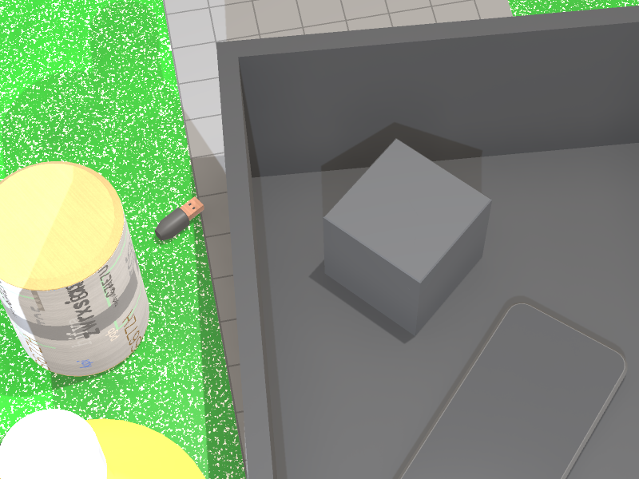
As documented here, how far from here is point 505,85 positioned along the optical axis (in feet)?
2.501

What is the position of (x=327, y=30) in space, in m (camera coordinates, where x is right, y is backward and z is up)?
(0.005, -0.875, 0.132)

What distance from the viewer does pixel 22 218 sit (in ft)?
2.246

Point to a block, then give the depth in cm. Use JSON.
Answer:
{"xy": [405, 235], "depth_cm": 72.4}

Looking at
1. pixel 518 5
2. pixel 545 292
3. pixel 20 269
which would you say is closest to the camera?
pixel 20 269

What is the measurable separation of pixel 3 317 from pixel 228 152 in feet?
0.604

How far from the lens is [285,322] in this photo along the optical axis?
0.771 meters

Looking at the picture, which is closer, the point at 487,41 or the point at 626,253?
the point at 487,41

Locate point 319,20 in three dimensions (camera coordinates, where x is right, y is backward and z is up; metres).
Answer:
(0.000, -0.880, 0.139)

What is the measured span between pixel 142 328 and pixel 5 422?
0.291 feet

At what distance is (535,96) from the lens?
2.540ft

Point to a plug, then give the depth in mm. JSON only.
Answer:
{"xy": [178, 219], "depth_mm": 794}

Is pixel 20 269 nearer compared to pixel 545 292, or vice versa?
pixel 20 269

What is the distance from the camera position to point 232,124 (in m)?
0.696

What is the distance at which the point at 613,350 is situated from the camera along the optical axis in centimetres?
75.0

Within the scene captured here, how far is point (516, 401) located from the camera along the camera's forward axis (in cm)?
73.7

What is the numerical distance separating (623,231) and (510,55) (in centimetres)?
13.2

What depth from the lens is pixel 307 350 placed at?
762 mm

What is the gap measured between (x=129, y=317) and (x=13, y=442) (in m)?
0.325
